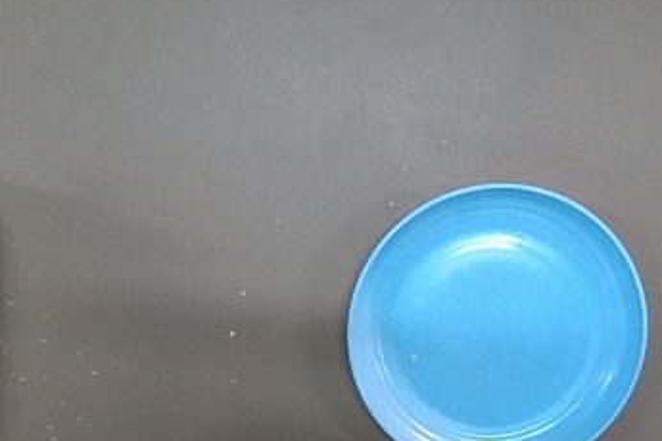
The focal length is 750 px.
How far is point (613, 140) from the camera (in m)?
0.49
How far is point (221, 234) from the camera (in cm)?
51.0
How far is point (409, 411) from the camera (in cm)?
51.7
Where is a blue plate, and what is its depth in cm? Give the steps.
Location: (497, 328)
Edge pixels: (348, 330), (645, 330)
Size in the image = 645 - 348 = 297 px
Actual size ≈ 19.8 cm
Distance from the camera = focal length · actual size / size in the image = 750 · 19.8 / 297 = 50.0 cm
